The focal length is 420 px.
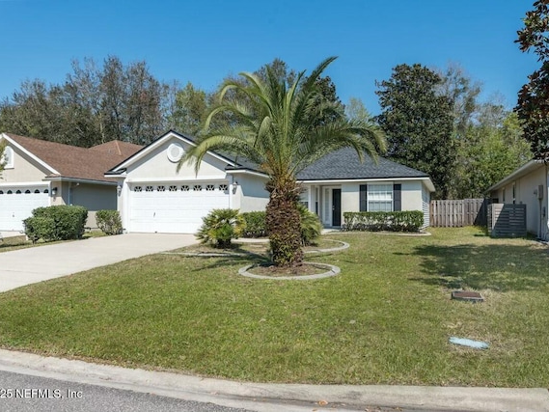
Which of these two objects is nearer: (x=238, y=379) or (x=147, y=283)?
(x=238, y=379)

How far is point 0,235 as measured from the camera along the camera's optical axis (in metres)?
19.1

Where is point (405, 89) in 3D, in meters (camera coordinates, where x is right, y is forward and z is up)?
(9.75, 30.94, 8.67)

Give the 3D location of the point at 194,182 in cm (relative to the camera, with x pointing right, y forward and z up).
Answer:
(-361, 1906, 105)

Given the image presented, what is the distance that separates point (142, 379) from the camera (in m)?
4.34

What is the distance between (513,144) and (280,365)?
40051 mm

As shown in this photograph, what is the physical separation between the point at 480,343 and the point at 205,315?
11.9ft

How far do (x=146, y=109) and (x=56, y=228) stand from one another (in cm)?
2626

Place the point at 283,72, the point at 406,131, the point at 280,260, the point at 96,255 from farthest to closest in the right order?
1. the point at 283,72
2. the point at 406,131
3. the point at 96,255
4. the point at 280,260

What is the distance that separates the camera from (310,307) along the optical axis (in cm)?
645

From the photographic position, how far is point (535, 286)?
7719 mm

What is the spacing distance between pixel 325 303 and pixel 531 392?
3288 millimetres

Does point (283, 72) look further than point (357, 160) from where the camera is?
Yes

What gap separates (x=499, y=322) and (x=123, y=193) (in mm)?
17707

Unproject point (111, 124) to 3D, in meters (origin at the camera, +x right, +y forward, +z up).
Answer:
(-15.50, 40.33, 7.71)

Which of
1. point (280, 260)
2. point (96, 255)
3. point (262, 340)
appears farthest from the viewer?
point (96, 255)

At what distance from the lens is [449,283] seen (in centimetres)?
801

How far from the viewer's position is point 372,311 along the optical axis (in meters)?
6.17

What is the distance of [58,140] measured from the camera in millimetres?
38709

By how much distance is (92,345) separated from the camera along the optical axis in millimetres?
5201

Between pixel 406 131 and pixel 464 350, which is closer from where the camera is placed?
pixel 464 350

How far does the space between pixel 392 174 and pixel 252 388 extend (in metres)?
17.8

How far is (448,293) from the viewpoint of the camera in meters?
7.13
